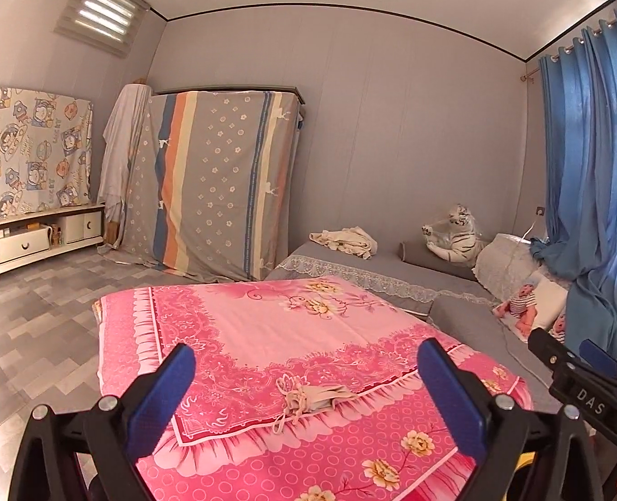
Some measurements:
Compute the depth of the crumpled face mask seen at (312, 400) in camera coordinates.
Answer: 34.9 centimeters.
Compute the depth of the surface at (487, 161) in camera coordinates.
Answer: 221.1 centimeters.
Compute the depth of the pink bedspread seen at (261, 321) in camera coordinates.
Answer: 59.3 centimeters.
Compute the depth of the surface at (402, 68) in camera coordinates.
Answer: 219.6 centimeters.
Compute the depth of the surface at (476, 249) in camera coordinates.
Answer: 217.2 centimeters.
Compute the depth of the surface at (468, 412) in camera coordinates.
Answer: 6.5 centimeters.
